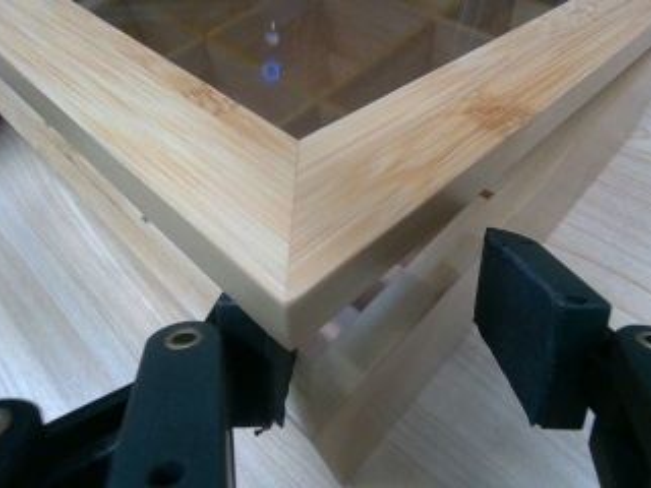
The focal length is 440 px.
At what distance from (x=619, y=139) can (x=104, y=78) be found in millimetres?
222

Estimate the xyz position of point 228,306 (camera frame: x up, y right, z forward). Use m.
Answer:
(-0.010, -0.016, 0.073)

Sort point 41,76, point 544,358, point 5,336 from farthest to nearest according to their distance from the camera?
point 5,336 → point 41,76 → point 544,358

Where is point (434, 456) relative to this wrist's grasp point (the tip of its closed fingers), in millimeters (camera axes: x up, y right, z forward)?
(-68, 24, 41)

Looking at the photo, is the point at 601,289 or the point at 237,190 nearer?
the point at 237,190

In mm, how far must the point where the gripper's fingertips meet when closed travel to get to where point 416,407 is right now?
77

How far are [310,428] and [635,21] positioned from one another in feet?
0.503

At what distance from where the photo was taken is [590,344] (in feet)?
0.228

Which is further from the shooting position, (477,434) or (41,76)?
(477,434)

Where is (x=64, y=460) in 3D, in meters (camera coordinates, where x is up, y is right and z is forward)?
(-0.030, -0.037, 0.063)

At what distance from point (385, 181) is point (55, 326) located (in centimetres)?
18.7

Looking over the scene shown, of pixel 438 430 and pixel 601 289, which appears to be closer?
pixel 438 430

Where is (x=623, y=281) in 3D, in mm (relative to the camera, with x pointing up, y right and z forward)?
(-16, 128, 182)

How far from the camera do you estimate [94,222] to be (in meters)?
0.236

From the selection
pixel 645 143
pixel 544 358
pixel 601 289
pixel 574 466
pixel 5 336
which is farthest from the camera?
pixel 645 143

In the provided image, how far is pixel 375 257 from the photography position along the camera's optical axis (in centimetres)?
7.1

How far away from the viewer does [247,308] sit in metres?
0.071

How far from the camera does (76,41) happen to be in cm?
11.6

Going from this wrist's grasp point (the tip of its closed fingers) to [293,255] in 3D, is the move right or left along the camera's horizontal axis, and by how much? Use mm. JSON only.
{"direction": "left", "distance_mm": 19}

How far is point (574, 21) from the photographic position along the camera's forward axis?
0.132 metres

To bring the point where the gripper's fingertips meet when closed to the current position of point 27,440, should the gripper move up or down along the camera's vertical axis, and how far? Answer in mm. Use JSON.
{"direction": "down", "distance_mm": 17}

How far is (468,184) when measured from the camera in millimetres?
82

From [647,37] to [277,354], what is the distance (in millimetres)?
152

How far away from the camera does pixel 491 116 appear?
0.289 feet

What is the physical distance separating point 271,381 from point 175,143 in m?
0.047

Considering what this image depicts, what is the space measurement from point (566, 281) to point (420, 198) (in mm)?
29

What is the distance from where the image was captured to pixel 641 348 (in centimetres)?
6.3
